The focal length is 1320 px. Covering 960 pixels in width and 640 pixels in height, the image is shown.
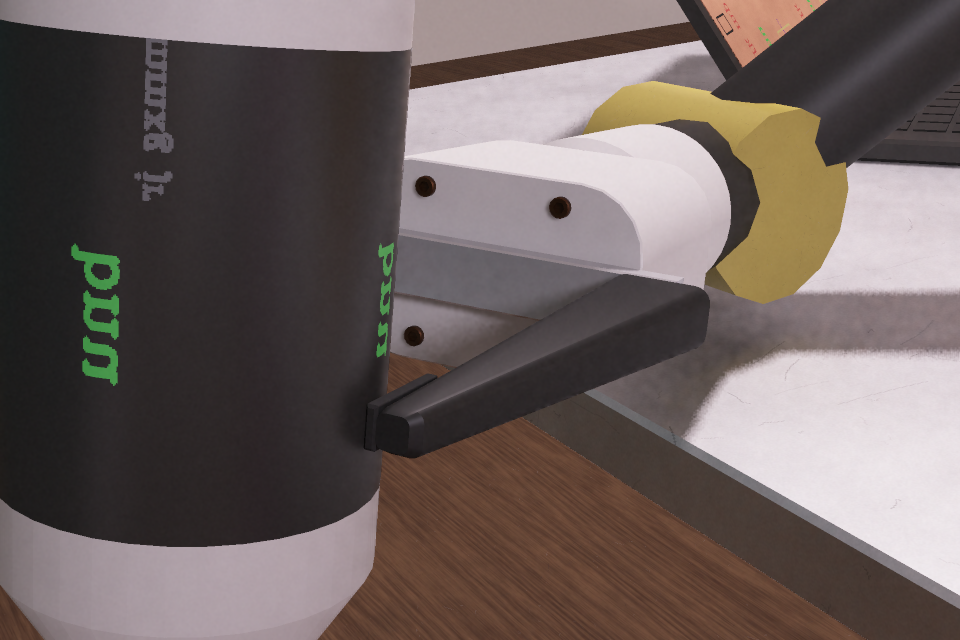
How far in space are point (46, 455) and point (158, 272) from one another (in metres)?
0.033

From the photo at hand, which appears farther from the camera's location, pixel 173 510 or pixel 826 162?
pixel 826 162

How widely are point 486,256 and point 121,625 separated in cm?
13.9

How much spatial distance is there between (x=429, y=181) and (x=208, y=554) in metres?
0.143

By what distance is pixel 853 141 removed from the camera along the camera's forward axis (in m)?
0.461

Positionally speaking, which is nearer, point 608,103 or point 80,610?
point 80,610

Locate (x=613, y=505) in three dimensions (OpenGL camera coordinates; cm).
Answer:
(18.1, -25.1, -178.3)

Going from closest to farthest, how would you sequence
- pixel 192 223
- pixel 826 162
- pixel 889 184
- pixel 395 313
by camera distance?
pixel 192 223 < pixel 395 313 < pixel 826 162 < pixel 889 184

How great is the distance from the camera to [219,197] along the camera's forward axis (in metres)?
0.171

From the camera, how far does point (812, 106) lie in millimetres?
454

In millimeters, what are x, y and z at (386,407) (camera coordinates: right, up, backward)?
(-14, -13, -196)

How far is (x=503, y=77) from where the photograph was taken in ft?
3.068

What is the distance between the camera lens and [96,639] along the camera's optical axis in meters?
0.188

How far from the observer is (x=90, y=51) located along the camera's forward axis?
0.547 feet

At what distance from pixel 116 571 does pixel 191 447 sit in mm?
21

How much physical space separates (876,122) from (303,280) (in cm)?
33.0

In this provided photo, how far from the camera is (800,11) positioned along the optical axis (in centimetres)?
82.5

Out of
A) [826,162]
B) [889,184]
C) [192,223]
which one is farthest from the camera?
[889,184]

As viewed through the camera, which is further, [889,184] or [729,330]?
[889,184]

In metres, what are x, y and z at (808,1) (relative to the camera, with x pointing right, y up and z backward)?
(0.212, 0.206, -0.851)

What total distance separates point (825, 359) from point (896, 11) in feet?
0.401

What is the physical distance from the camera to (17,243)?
0.179m

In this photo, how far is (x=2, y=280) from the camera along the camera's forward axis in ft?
0.604
